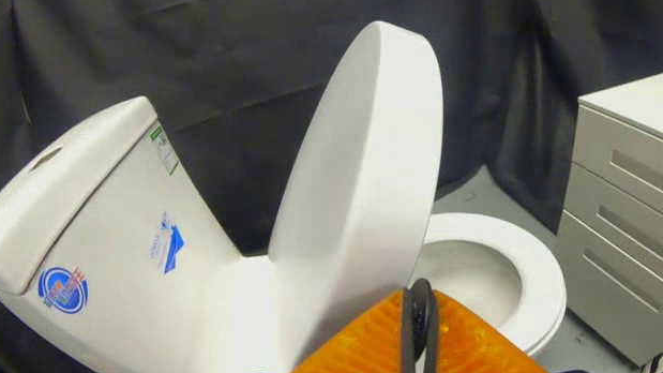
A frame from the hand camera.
- camera to the grey floor at 586,349 distance pls
Reply in plain English.
- Around 22.1 inches.
- Report the depth value at point 461,21. Reply in plain English.
- The camera is 42.3 inches from point 461,21.
- Looking at this photo, what's the depth of point 330,14? Reply in plain English.
- About 37.6 inches.
- Given point 508,147 and point 578,362, return the one farther from the camera. Reply in plain English.
- Point 508,147 lies farther out.
- In this picture, how far from the camera is point 643,35? Reply in plain English.
- 23.1 inches from the camera.
